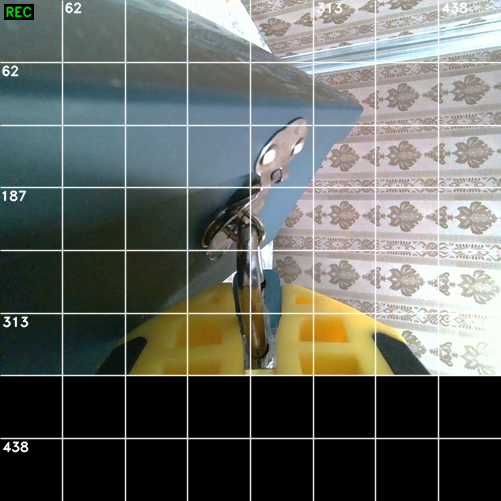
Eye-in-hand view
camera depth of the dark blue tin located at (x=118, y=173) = 4.4 cm
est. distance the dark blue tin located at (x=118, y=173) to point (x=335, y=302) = 6.1 cm
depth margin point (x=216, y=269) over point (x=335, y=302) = 2.7 cm
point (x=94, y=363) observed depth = 7.4 cm
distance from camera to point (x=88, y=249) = 4.9 cm
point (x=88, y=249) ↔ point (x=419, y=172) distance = 75.2 cm
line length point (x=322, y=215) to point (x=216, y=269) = 67.4 cm
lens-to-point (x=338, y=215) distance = 73.7 cm
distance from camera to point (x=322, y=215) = 75.2 cm
